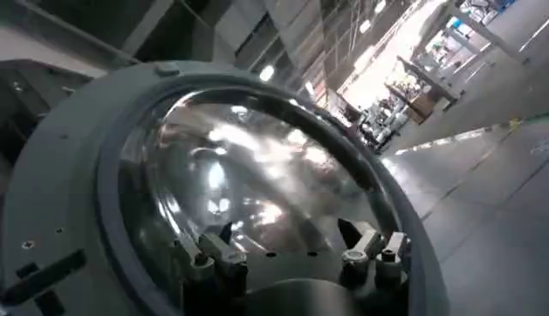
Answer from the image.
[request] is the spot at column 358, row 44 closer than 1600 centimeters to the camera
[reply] Yes
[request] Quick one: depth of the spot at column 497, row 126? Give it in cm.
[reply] 175.0 centimeters
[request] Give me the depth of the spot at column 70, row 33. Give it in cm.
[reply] 295.7 centimeters
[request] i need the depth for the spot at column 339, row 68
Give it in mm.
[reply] 7953 millimeters
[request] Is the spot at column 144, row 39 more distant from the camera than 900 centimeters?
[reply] No
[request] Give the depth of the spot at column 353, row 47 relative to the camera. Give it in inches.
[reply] 307.9 inches
